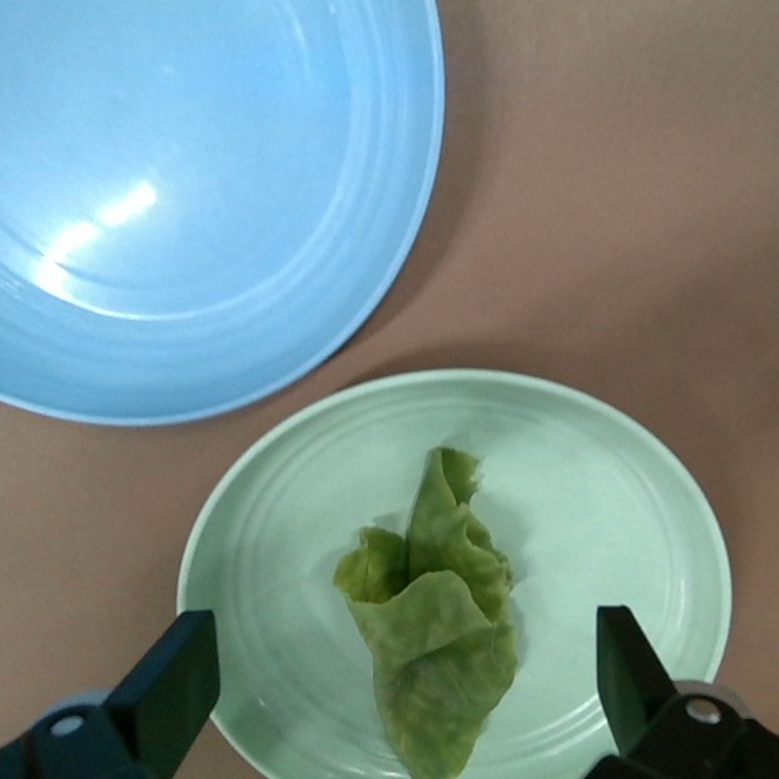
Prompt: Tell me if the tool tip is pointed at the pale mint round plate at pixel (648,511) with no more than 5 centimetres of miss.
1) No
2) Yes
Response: 1) No

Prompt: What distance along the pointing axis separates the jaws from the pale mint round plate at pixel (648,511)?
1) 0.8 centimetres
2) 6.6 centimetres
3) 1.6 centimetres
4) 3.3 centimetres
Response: 2) 6.6 centimetres

